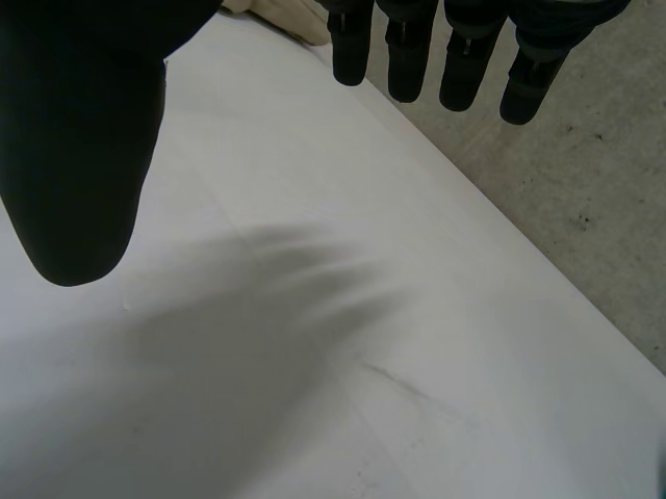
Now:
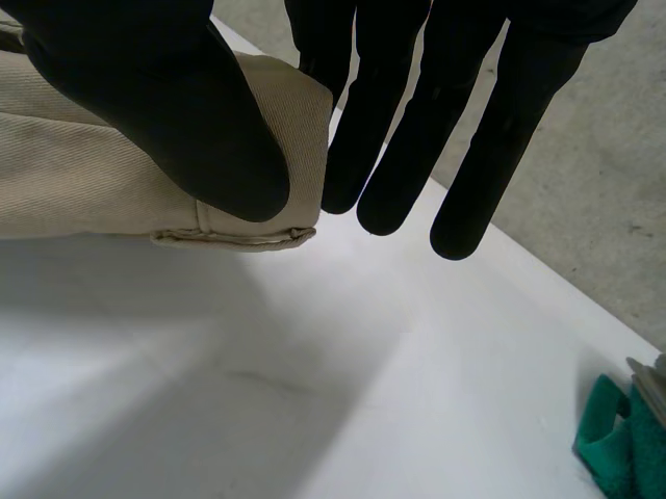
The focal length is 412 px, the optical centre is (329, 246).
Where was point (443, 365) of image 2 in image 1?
[533, 406]
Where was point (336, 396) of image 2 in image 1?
[447, 408]
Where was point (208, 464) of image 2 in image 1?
[356, 434]
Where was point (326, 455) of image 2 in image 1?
[441, 455]
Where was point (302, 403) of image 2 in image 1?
[421, 406]
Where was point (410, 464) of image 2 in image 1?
[508, 484]
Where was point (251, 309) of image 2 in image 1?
[379, 315]
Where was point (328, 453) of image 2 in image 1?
[442, 454]
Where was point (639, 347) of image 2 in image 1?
out of view
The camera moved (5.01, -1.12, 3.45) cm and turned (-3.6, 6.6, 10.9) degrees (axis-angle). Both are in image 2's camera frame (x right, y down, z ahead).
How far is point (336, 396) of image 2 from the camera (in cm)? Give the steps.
In image 1: (447, 408)
Lens distortion: small
With the camera's turn undone = (447, 408) rotated by (3.6, -6.6, -10.9) degrees = (420, 355)
Parallax in x = 420 - 336 = 84 px
Pixels from centre = 420 - 329 = 91 px
Depth = (focal length * move right - pixels from centre * move ahead) / parallax = (412 * 5.01 - 91 * 3.45) / 84 = (2064.12 - 313.95) / 84 = 1750.17 / 84 = 20.8 cm
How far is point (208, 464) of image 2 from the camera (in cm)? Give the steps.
In image 1: (356, 434)
Lens distortion: small
With the camera's turn undone = (356, 434) rotated by (3.6, -6.6, -10.9) degrees = (340, 399)
Parallax in x = 340 - 208 = 132 px
Pixels from centre = 340 - 329 = 11 px
Depth = (focal length * move right - pixels from centre * move ahead) / parallax = (412 * 5.01 - 11 * 3.45) / 132 = (2064.12 - 37.95) / 132 = 2026.17 / 132 = 15.3 cm
